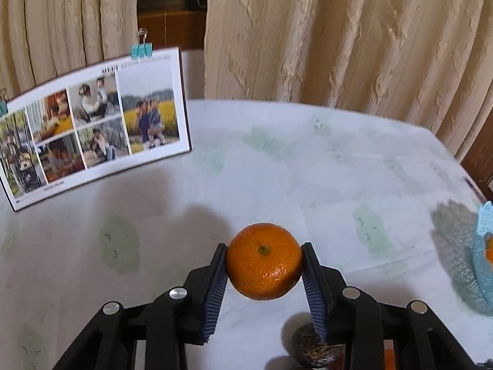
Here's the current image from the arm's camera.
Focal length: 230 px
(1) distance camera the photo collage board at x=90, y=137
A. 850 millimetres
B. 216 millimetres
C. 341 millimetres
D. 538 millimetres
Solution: B
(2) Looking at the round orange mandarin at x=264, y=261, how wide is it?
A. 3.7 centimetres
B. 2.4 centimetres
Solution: A
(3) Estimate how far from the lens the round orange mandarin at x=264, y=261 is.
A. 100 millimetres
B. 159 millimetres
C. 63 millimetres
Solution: A
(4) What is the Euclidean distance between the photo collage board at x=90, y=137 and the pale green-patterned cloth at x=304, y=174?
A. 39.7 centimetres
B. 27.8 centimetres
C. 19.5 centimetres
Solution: B
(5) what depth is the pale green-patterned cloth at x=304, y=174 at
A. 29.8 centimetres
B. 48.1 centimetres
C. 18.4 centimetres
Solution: A
